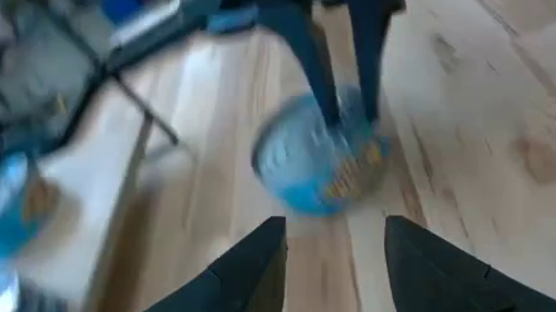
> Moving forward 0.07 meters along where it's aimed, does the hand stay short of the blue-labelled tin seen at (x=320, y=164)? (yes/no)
Yes
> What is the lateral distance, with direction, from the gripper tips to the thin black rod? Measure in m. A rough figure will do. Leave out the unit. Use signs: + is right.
-0.15
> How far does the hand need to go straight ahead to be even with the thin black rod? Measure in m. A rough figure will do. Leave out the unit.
0.28
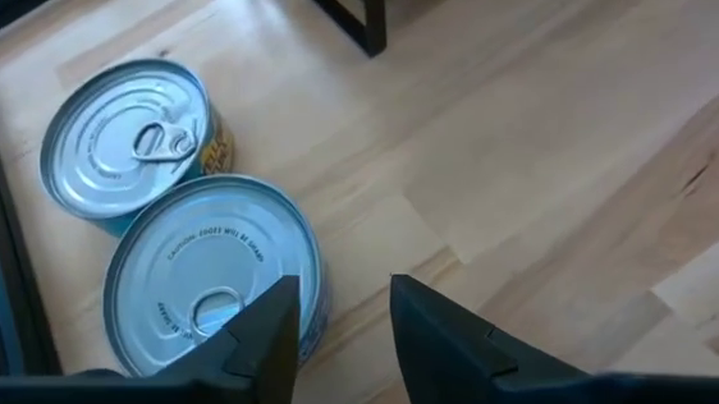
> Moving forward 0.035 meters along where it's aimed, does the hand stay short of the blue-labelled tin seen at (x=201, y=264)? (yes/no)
Yes
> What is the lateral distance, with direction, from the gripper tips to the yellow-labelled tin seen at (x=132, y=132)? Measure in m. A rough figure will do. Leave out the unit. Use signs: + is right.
-0.09
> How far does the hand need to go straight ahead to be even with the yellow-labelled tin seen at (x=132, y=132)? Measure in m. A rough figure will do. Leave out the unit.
0.10
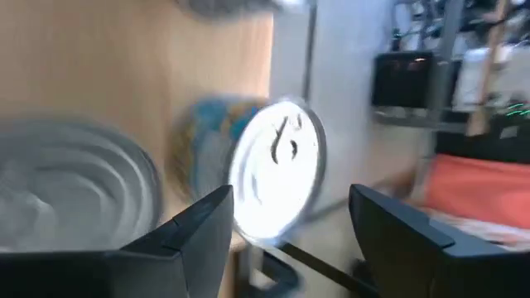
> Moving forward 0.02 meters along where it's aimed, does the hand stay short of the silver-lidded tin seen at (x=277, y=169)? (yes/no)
Yes
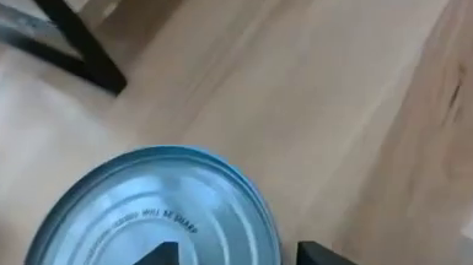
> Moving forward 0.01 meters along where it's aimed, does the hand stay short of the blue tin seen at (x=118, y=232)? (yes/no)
Yes
